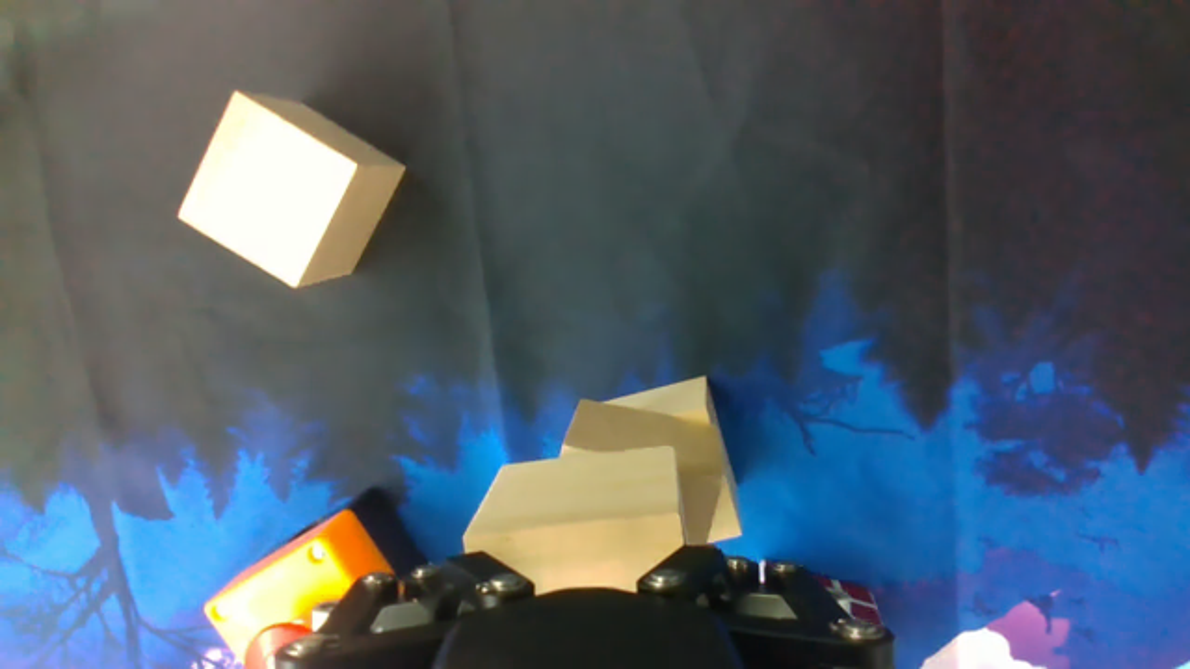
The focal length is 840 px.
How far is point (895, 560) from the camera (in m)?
0.41
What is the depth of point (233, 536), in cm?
45.2
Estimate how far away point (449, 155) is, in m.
0.40
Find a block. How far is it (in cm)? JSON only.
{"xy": [294, 184], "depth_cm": 35.3}
